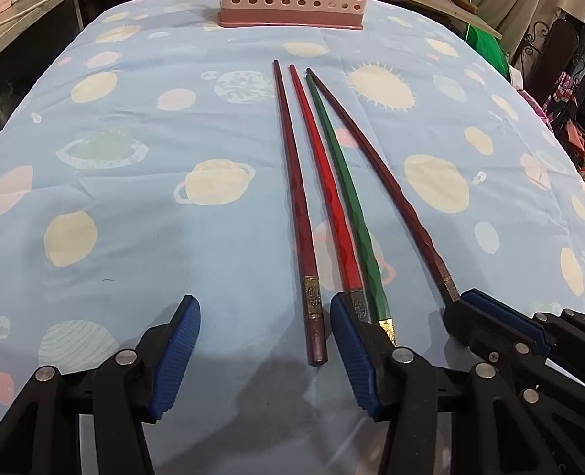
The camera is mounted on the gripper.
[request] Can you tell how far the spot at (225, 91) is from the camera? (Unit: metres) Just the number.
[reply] 0.198
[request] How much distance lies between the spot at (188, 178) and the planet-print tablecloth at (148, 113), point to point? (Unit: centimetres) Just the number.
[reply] 7.4
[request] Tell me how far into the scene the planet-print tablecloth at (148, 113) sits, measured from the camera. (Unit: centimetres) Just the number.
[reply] 17.7
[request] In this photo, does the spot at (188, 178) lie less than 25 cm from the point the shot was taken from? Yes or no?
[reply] Yes.
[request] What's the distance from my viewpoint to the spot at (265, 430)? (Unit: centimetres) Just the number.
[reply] 10.2
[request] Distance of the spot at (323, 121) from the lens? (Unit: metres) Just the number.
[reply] 0.192
